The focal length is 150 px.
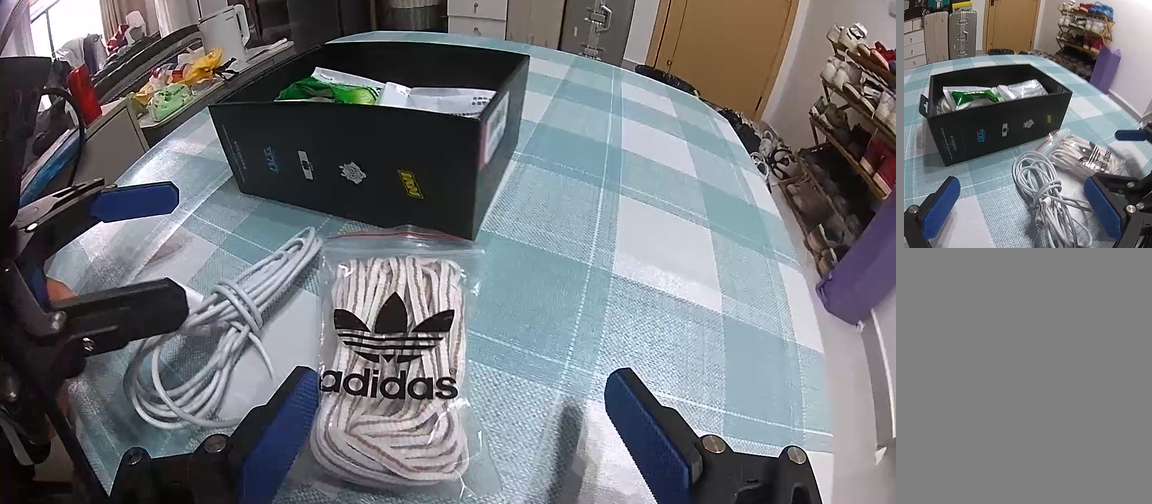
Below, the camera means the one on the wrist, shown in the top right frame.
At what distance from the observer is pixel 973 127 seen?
14.3 cm

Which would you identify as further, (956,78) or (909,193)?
(956,78)

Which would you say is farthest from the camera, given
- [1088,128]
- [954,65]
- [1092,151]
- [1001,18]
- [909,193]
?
[1001,18]

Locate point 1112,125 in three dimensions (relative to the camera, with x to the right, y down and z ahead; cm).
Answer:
(18.5, 0.0, 28.7)

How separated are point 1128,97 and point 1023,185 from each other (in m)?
1.595

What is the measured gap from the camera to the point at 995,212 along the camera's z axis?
0.412ft

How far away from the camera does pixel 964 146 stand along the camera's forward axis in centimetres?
15.1

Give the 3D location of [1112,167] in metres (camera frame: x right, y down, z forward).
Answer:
(0.111, 0.055, 0.164)

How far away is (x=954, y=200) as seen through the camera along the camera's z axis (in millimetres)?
87

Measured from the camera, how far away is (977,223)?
0.112 m

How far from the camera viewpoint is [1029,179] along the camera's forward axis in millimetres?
154

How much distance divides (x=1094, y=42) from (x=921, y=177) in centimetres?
163.6

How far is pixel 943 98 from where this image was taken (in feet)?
0.574

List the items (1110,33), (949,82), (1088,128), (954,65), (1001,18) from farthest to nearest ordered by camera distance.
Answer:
(1001,18)
(1110,33)
(954,65)
(1088,128)
(949,82)

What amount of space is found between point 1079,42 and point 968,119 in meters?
1.708

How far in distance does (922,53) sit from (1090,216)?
2.025 m

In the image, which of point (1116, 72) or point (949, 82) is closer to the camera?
point (949, 82)

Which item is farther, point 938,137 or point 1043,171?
point 1043,171

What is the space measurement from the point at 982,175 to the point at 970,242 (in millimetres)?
79

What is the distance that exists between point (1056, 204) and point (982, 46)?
248.9cm

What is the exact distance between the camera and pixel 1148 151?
23.9cm

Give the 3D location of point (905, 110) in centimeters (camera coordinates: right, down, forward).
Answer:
(-24.5, -3.2, 22.1)

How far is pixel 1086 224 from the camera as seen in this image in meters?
0.124
